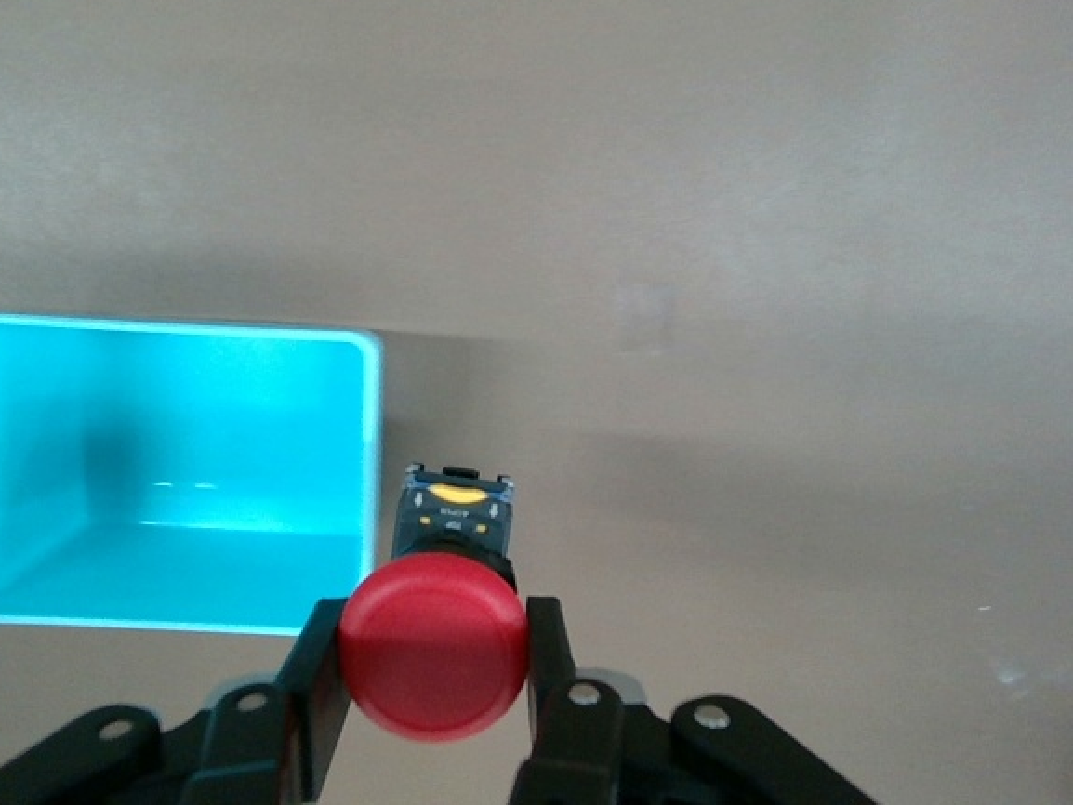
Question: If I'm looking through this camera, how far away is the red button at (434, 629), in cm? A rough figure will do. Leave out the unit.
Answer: 14

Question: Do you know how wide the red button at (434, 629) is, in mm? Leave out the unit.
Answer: 37

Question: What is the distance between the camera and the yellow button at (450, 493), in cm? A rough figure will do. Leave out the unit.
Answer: 18

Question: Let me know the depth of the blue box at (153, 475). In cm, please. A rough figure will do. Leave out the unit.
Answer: 31

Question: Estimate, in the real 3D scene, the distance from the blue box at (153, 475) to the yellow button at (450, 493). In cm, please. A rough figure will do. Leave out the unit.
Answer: 19

